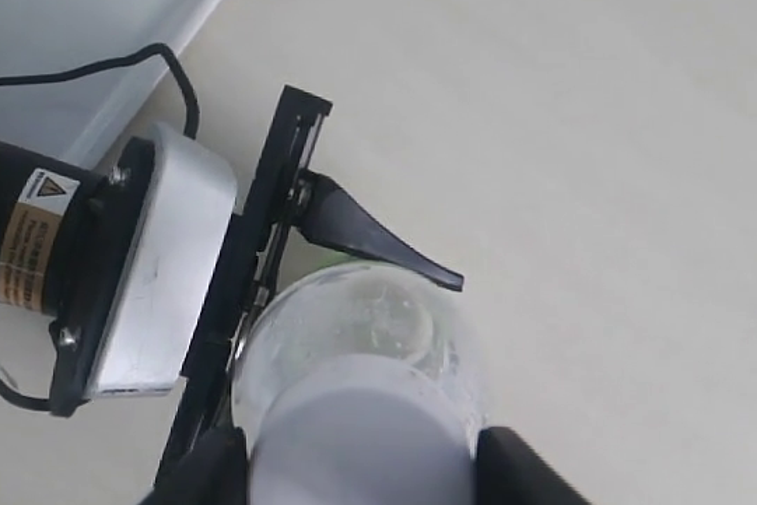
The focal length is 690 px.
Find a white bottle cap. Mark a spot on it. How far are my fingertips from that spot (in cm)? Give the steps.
Where the fingertips would meet: at (364, 480), depth ≈ 12.0 cm
White bottle cap: at (371, 432), depth ≈ 10.3 cm
Ahead = object depth − fingertip depth = 10.3 − 12.0 = -1.7 cm
Right of the fingertips ≈ 0.1 cm
Down from the fingertips ≈ -1.2 cm
Straight-line distance = √(ahead² + right² + down²) = √((-1.7)² + 0.1² + (-1.2)²) = 2.1 cm
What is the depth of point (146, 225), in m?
0.18
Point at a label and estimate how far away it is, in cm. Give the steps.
Pixel: (46, 195)
Opposite edges: (13, 303), (53, 172)
Apparent size = √((53 − 13)² + (303 − 172)²) = 137 px
Physical size ≈ 4.8 cm
Depth = focal length × physical size ÷ apparent size = 690 × 4.8 ÷ 137 = 24.2 cm
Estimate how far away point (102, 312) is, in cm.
18.3
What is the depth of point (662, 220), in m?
0.35
